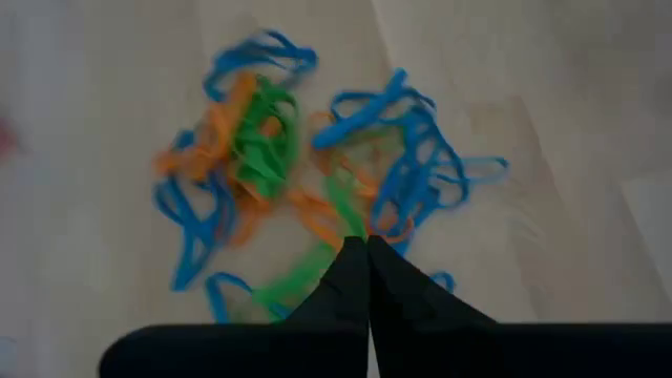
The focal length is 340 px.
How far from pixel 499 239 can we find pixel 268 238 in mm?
150

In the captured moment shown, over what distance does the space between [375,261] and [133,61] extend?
0.250 m

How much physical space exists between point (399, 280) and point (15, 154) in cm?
28.2

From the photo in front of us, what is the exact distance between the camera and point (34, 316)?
206 mm

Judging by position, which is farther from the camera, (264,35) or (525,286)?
(264,35)

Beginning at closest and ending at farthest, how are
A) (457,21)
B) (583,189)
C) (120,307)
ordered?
(120,307) → (583,189) → (457,21)

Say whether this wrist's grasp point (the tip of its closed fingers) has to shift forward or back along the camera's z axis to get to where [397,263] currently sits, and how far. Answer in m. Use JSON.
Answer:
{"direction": "back", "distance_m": 0.025}

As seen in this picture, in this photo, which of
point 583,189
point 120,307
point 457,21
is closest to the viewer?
point 120,307

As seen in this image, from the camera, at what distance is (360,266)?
0.270 feet

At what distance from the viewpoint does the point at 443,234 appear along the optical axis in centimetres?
22.1

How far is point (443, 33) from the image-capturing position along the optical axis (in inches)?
9.95

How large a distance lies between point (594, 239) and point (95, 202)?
33.0cm

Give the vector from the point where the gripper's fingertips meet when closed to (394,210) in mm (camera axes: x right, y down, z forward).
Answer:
(26, -7, 112)

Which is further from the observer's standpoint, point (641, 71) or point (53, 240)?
point (641, 71)

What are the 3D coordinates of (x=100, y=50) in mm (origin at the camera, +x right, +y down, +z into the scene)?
(-174, -103, 246)

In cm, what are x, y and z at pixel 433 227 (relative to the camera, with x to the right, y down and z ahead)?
(6.2, 2.3, 22.2)

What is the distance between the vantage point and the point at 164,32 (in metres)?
0.249

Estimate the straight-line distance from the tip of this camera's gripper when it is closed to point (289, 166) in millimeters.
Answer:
126

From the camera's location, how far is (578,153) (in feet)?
0.768

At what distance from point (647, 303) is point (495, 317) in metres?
0.099

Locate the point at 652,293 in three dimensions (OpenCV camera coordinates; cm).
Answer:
(20.1, 6.5, 21.5)

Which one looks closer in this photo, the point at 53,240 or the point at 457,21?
the point at 53,240

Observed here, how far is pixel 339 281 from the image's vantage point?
0.240 feet

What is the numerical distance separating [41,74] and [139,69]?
6.9 cm

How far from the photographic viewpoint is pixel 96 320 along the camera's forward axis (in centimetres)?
20.6

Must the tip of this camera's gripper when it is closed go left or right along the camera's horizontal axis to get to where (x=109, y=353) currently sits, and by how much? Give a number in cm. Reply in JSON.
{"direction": "left", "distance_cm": 3.4}

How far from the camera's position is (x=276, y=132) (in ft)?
0.732
